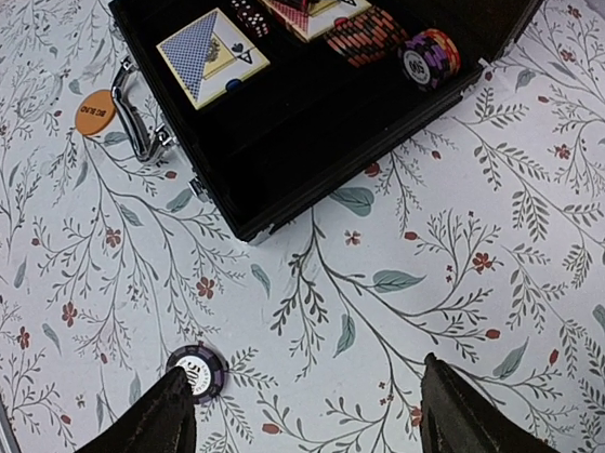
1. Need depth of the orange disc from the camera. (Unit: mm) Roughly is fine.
About 296 mm
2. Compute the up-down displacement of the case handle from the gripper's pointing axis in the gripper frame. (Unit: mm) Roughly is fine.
Up 4 mm
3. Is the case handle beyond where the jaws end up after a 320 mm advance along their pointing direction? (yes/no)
No
